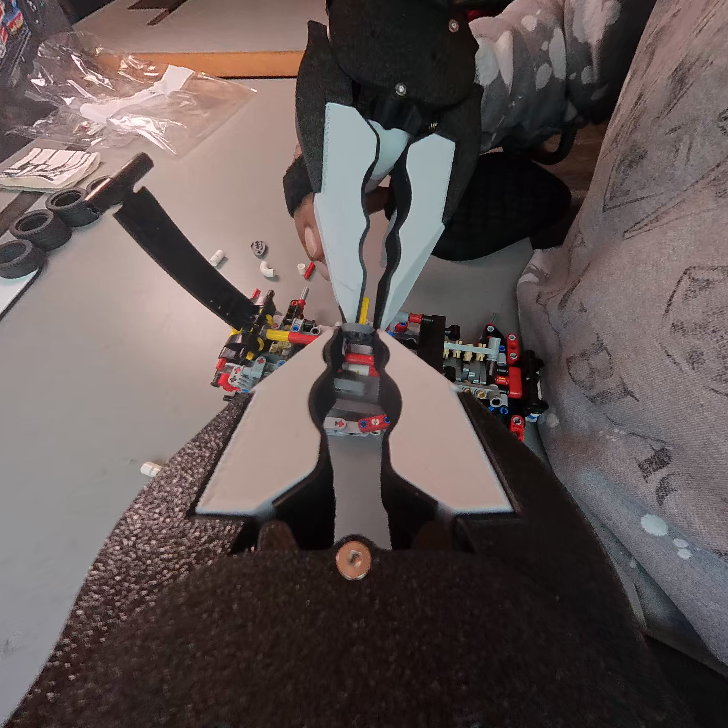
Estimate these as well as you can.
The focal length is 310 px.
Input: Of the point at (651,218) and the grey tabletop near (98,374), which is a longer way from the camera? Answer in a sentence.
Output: The farther one is the grey tabletop near (98,374).
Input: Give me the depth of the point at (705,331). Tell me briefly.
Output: Roughly 0.117 meters from the viewpoint.
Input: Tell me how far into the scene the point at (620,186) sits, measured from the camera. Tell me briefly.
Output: Roughly 0.171 meters.
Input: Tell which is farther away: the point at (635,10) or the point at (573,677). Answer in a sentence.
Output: I'd go with the point at (635,10).
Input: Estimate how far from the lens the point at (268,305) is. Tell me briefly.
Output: 0.213 meters or so.
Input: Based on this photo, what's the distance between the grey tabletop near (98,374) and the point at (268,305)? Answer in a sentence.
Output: It comes to 0.163 meters.
